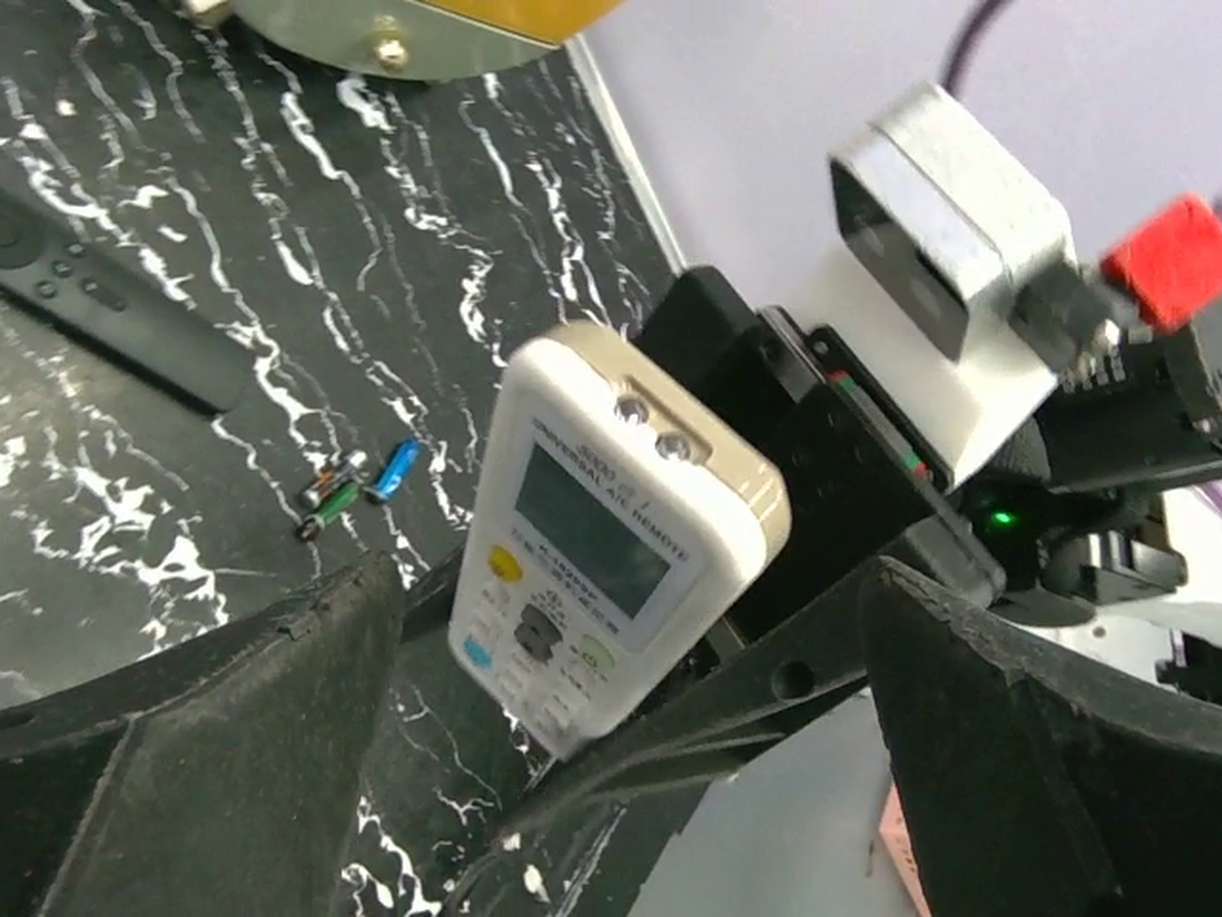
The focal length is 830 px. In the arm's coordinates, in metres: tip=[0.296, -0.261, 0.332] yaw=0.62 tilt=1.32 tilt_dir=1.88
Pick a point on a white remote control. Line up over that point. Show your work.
White remote control: at (629, 530)
Going straight down, the gripper lands at: (610, 566)
Gap right in the image ≈ -0.007 m (measured parallel to the ground, though from here the point appears right of the landing spot)
Gap up in the image ≈ 0.004 m
Image right, in the arm's axes = (cos(yaw), sin(yaw)) = (cos(0.62), sin(0.62)) = (0.814, 0.581)
Image up, in the arm's axes = (-sin(yaw), cos(yaw)) = (-0.581, 0.814)
Move = gap right · image right + gap up · image up = -0.007 · (0.814, 0.581) + 0.004 · (-0.581, 0.814) = (-0.008, -0.001) m
Target = tip + move = (0.296, -0.261) + (-0.008, -0.001) = (0.288, -0.262) m
Length of the move = √((-0.008)² + (-0.001)²) = 0.008 m
Lined up before moving (within 0.02 m)? 0.008 < 0.02, so yes
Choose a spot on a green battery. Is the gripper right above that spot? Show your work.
Green battery: at (348, 491)
Going straight down, the gripper lands at: (610, 566)
Gap right in the image ≈ 0.125 m (measured parallel to the ground, though from here the point appears left of the landing spot)
Gap up in the image ≈ 0.091 m
Image right, in the arm's axes = (cos(yaw), sin(yaw)) = (cos(0.62), sin(0.62)) = (0.814, 0.581)
Image up, in the arm's axes = (-sin(yaw), cos(yaw)) = (-0.581, 0.814)
Move = gap right · image right + gap up · image up = 0.125 · (0.814, 0.581) + 0.091 · (-0.581, 0.814) = (0.049, 0.147) m
Target = tip + move = (0.296, -0.261) + (0.049, 0.147) = (0.345, -0.114) m
Length of the move = √(0.049² + 0.147²) = 0.155 m
Lined up (within 0.02 m)? 0.155 ≥ 0.02, so no
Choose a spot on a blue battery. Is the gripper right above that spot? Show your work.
Blue battery: at (403, 457)
Going straight down, the gripper lands at: (610, 566)
Gap right in the image ≈ 0.157 m (measured parallel to the ground, though from here the point appears left of the landing spot)
Gap up in the image ≈ 0.119 m
Image right, in the arm's axes = (cos(yaw), sin(yaw)) = (cos(0.62), sin(0.62)) = (0.814, 0.581)
Image up, in the arm's axes = (-sin(yaw), cos(yaw)) = (-0.581, 0.814)
Move = gap right · image right + gap up · image up = 0.157 · (0.814, 0.581) + 0.119 · (-0.581, 0.814) = (0.059, 0.188) m
Target = tip + move = (0.296, -0.261) + (0.059, 0.188) = (0.355, -0.073) m
Length of the move = √(0.059² + 0.188²) = 0.197 m
Lined up (within 0.02 m)? 0.197 ≥ 0.02, so no
